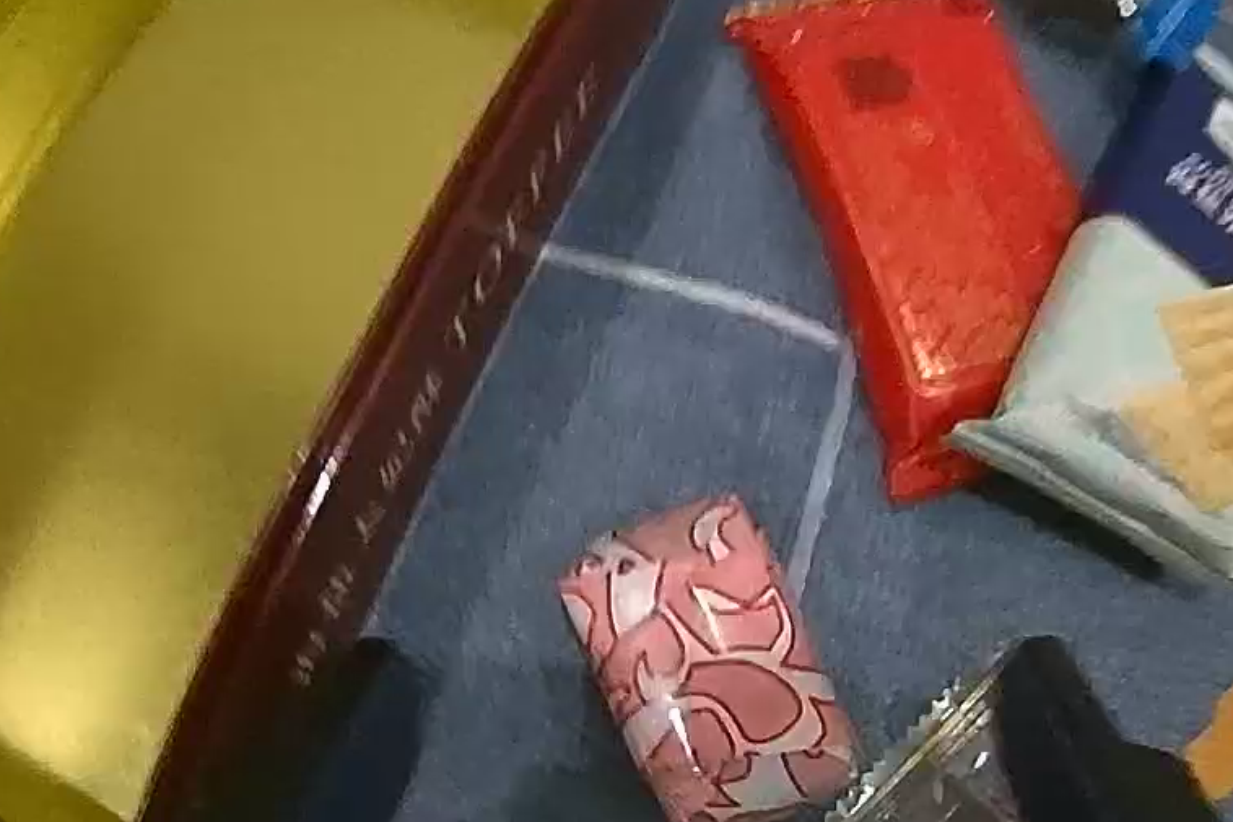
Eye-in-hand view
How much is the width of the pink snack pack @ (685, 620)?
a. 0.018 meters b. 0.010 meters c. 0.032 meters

c

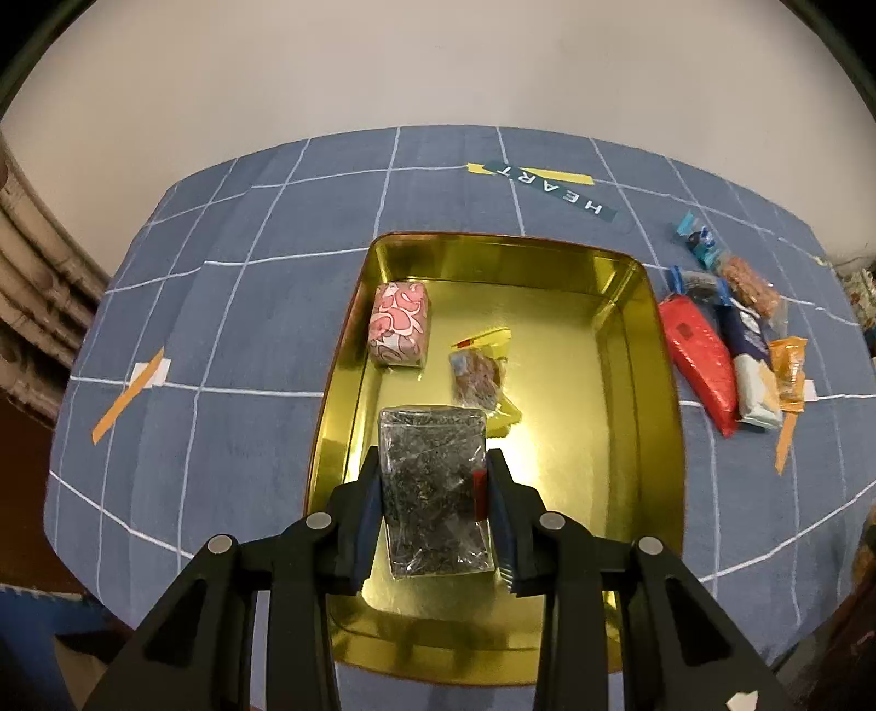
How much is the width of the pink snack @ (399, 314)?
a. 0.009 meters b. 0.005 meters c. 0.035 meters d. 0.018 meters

c

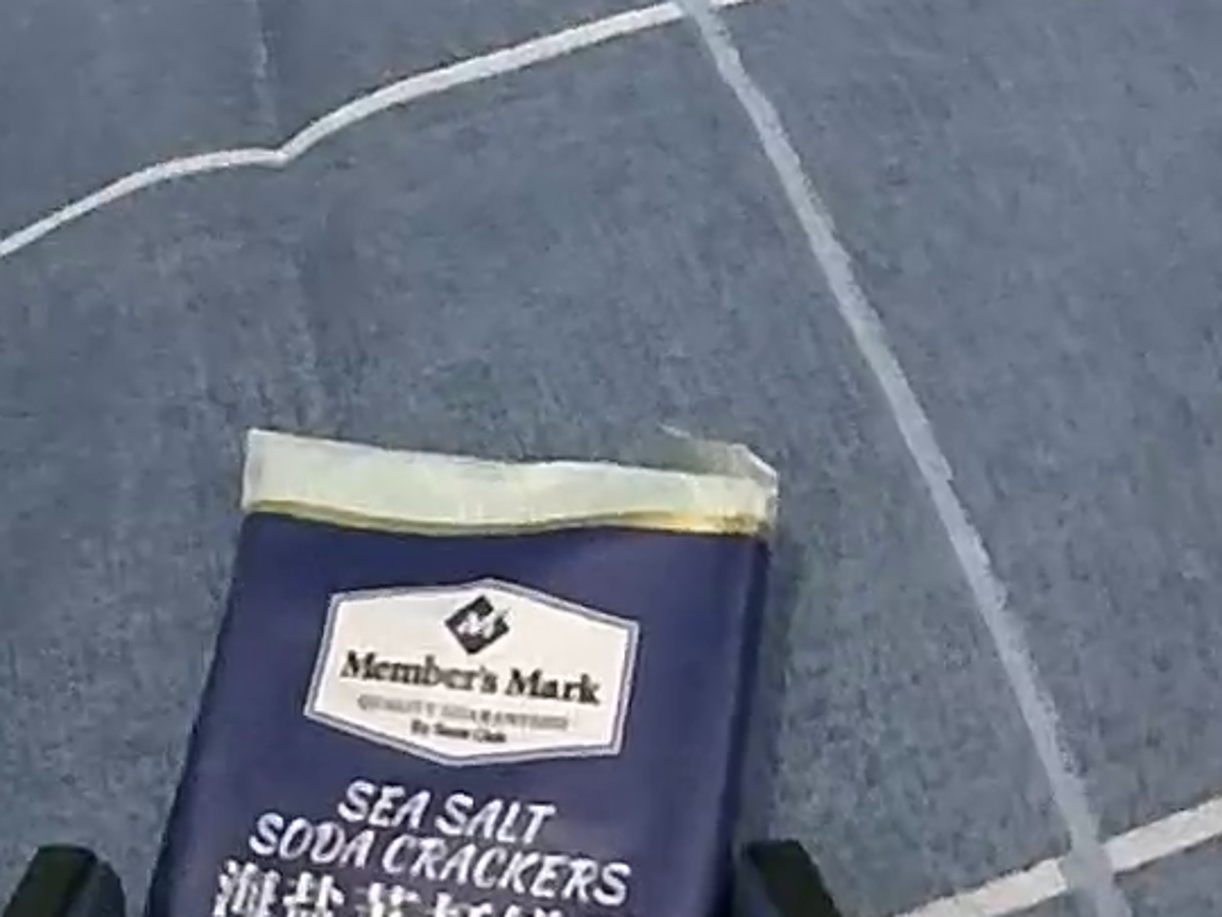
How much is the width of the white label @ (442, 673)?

0.016 meters

